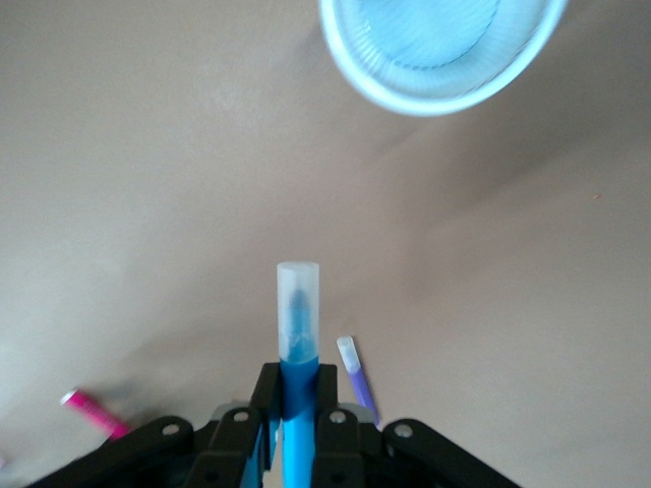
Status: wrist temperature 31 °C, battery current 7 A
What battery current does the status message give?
The battery current is 7 A.
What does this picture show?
A black gripper holds a blue marker with a translucent cap above a plain pale surface, with a pink marker, a purple marker and a light blue round container nearby.
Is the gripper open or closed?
The gripper is closed around an object.
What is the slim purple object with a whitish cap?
It is a marker.
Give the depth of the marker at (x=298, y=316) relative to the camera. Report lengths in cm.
13.9
